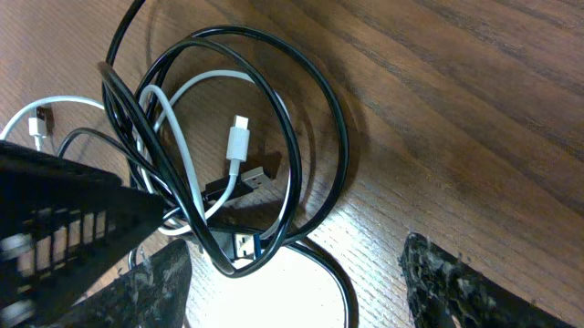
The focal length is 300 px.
Q: From the end effector's own viewpoint, up or down to point at the white plug at (236, 141)?
A: up
Q: Align with the white plug at (236, 141): left or right?
A: left
Q: how much to nudge the hand left or right for the black USB plug at (239, 245)
A: left by 26 millimeters
Q: The white plug at (236, 141) — how far ahead of the fingertips along the approach axis?
A: 68 millimeters
Q: What's the approach-axis offset to the black USB plug at (239, 245) from the fingertips?
A: 49 millimeters
